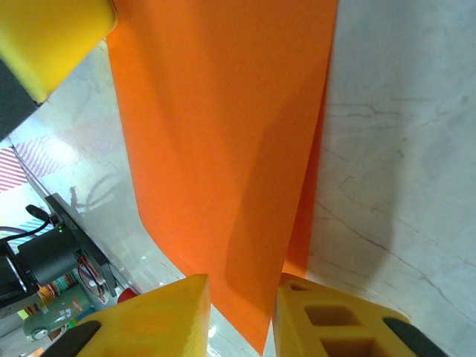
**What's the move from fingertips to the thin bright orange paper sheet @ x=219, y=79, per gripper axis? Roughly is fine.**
left by 1 centimetre, up by 6 centimetres, forward by 1 centimetre

